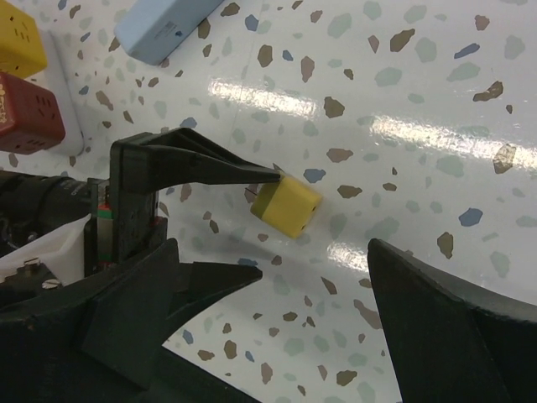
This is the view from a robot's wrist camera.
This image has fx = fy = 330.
### If the image is turned a quarter turn counterclockwise, does the red block seen at <32, 128> end up higher or lower than the light blue block seen at <155, 25>?
Lower

### Does the right side of the frame lie nearer to the red block seen at <32, 128> than the left side does?
No

### Would tapping the light blue block seen at <155, 25> from the left move it closer to the middle of the image?
Yes

### If you crop this photo from the bottom edge upward, is the yellow charger block seen at <286, 205> the last of the two to be cut away, compared with the light blue block seen at <155, 25>?
No

